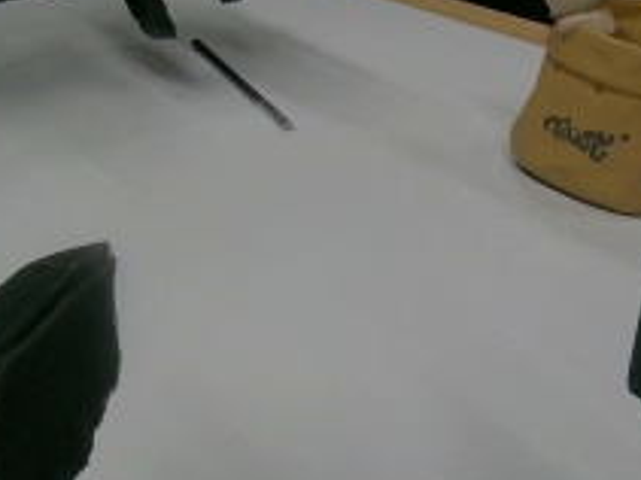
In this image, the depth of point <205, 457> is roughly 20.1 cm.
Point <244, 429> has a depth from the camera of 20.9 cm.
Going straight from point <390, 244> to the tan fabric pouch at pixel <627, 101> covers 11.4 cm.
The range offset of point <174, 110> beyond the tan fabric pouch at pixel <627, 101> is 11.4 cm.
